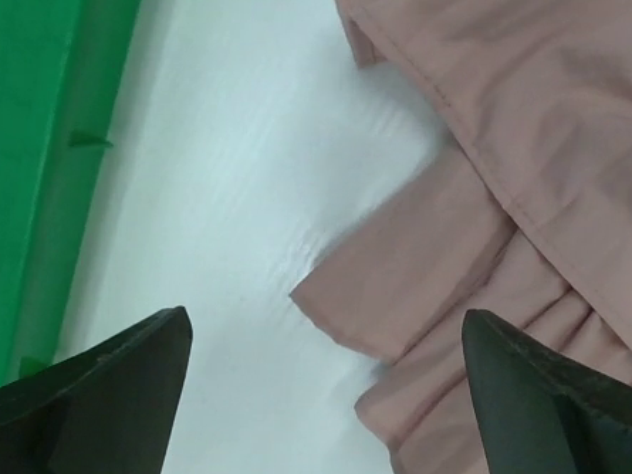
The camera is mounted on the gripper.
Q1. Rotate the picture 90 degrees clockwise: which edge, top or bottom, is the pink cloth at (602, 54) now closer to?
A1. bottom

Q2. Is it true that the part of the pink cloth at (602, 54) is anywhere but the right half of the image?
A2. no

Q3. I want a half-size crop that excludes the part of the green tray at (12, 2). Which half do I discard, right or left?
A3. left

